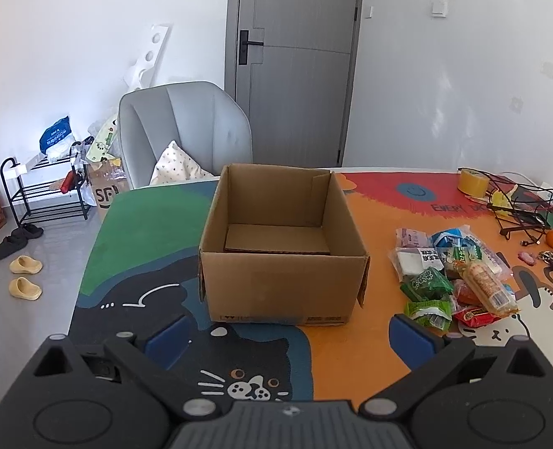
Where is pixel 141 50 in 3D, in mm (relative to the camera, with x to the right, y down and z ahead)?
(-811, -1046, 1505)

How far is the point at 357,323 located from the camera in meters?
0.324

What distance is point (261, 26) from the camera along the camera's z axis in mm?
1625

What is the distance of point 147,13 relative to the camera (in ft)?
4.604

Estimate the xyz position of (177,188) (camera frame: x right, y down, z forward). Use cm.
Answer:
(-19.5, -7.2, 58.7)

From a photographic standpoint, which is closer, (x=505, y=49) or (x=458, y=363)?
(x=458, y=363)

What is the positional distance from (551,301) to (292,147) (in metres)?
1.933

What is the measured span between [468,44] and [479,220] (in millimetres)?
905

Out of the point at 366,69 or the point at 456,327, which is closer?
the point at 456,327

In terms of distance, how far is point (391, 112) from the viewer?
61.65 inches

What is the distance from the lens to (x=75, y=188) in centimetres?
165.7

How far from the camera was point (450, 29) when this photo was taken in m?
0.990

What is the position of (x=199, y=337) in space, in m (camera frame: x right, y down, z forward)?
(-0.081, 0.116, 0.300)

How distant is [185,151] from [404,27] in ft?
4.235

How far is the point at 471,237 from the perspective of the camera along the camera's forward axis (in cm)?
42.2

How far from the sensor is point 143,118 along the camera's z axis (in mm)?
826

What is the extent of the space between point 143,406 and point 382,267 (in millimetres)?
396

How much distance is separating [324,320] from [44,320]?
142.2cm

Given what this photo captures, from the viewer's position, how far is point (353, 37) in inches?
69.49

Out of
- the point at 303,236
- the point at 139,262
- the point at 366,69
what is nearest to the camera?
the point at 139,262

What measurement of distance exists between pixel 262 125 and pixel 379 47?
0.915m

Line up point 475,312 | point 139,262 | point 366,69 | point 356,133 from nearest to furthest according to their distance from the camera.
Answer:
point 475,312 → point 139,262 → point 366,69 → point 356,133
